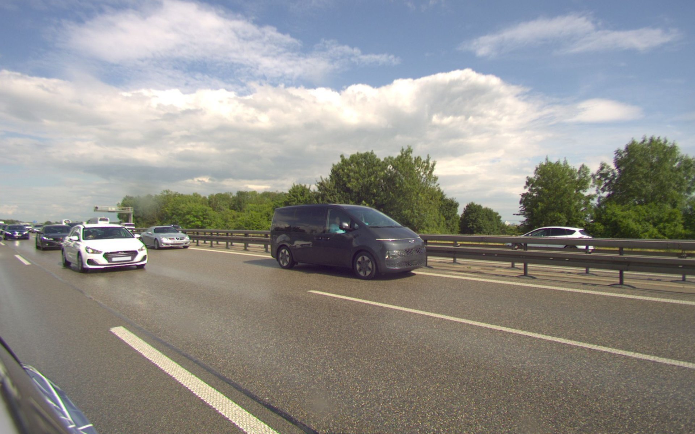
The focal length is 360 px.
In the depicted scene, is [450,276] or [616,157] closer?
[450,276]

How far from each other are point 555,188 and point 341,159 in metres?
28.2

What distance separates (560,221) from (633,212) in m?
4.86

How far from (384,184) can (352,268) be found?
126ft

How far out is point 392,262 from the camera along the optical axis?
31.3 ft

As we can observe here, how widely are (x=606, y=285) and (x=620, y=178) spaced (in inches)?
1182

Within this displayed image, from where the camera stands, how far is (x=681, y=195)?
89.7ft

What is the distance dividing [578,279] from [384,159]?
38.5m

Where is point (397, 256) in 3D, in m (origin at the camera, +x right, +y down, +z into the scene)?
(1.42, 1.00, 9.22)

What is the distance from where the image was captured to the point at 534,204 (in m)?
31.9

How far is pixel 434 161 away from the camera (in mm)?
43449

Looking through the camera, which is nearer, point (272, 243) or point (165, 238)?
point (272, 243)

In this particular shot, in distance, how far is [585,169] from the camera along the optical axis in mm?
30748

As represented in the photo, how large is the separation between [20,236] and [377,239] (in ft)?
132

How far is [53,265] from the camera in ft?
42.6

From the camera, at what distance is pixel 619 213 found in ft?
94.6

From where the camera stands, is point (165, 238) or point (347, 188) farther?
point (347, 188)

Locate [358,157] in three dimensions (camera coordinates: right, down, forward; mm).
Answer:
(2365, -8331, 52610)

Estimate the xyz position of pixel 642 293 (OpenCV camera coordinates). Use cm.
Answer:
(577, 145, 694)

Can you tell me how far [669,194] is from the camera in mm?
28732

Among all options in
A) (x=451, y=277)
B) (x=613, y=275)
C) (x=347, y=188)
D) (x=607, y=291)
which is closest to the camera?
(x=607, y=291)

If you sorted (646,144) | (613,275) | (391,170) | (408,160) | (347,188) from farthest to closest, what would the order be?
(347,188), (391,170), (408,160), (646,144), (613,275)

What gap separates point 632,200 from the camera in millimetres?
30869
